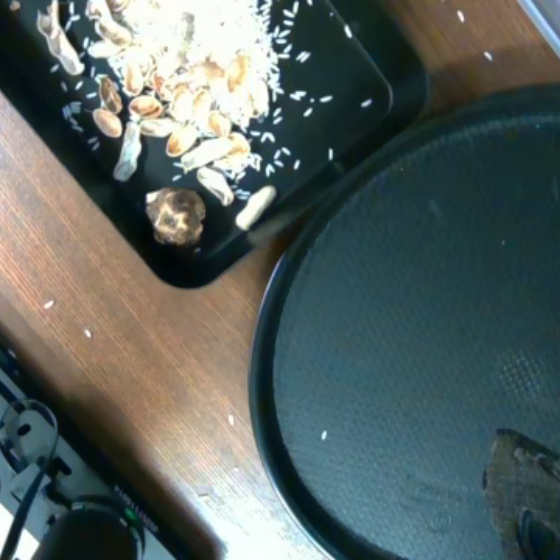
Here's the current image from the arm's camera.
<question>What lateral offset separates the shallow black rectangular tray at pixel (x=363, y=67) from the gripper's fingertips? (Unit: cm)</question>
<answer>right 7</answer>
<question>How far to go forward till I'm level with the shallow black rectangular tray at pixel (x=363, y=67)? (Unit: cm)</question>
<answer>26</answer>
